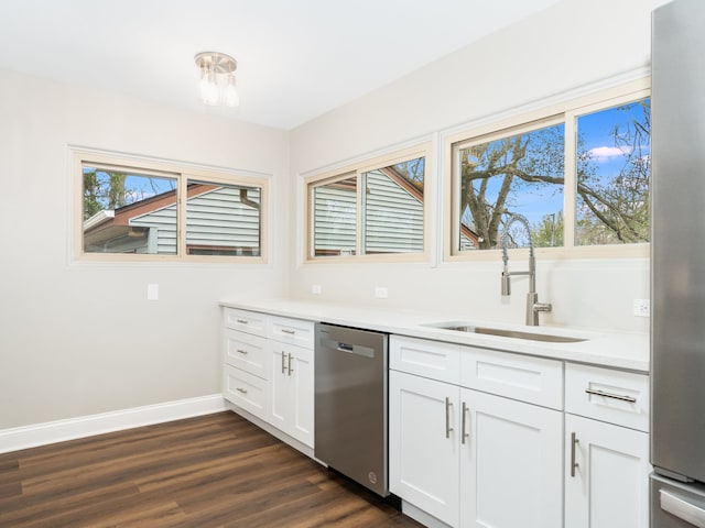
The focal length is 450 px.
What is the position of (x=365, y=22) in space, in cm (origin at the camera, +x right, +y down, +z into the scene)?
(7, -130, 242)

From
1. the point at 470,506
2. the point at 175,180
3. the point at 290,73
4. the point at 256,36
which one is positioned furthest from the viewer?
the point at 175,180

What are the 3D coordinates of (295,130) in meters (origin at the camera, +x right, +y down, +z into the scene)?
(-0.52, -1.24, 4.15)

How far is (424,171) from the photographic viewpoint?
9.64 ft

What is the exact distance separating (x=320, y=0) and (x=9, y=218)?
242 centimetres

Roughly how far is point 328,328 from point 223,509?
1025 millimetres

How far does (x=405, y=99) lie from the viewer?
119 inches

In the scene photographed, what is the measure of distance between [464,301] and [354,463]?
1074 mm

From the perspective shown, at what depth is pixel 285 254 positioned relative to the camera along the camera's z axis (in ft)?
13.8

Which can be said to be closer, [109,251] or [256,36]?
[256,36]

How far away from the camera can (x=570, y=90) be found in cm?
217

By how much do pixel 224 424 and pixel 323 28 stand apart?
112 inches

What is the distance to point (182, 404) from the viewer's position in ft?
11.7

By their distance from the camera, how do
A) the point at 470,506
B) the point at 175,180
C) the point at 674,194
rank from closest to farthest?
1. the point at 674,194
2. the point at 470,506
3. the point at 175,180

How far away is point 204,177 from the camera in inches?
150

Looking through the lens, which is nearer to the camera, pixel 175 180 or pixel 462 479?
pixel 462 479

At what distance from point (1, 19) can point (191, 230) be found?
70.0 inches

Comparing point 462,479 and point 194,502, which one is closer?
point 462,479

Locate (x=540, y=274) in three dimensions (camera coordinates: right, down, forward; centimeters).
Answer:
(94, 5, 225)

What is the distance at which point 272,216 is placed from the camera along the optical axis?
163 inches

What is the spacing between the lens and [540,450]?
5.12 feet

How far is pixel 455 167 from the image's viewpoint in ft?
9.18

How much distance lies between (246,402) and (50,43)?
8.66 ft
